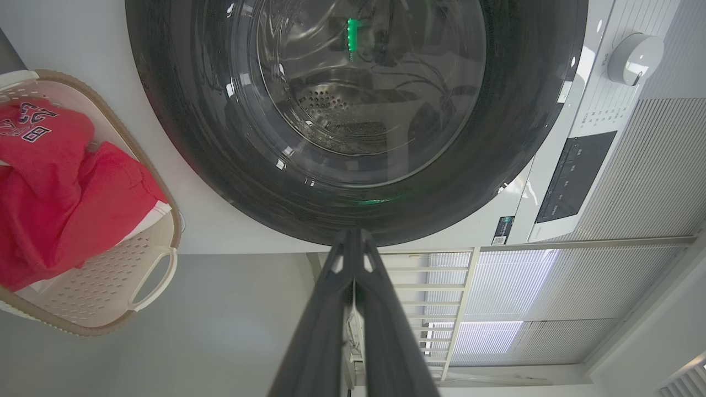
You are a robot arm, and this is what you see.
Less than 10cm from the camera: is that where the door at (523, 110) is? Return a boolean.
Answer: false
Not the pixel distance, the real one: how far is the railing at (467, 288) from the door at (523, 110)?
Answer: 169.8cm
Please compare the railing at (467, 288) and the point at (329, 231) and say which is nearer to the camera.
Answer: the point at (329, 231)
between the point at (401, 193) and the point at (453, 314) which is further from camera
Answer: the point at (453, 314)
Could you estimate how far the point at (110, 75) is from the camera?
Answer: 36.8cm
